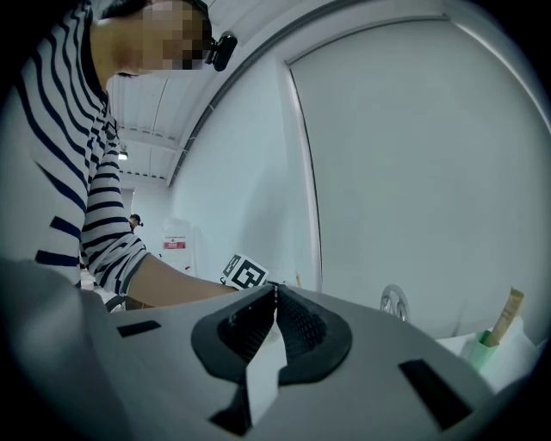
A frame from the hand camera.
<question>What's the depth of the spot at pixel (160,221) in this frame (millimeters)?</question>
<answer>2751 millimeters</answer>
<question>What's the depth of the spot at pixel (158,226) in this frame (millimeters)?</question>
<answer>2705 millimeters</answer>
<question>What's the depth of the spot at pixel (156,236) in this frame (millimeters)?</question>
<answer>2629 millimeters</answer>
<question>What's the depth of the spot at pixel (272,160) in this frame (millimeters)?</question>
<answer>488 millimeters</answer>
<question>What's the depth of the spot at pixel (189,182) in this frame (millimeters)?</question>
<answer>1422 millimeters</answer>
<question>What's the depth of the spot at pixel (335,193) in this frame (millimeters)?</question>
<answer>483 millimeters</answer>
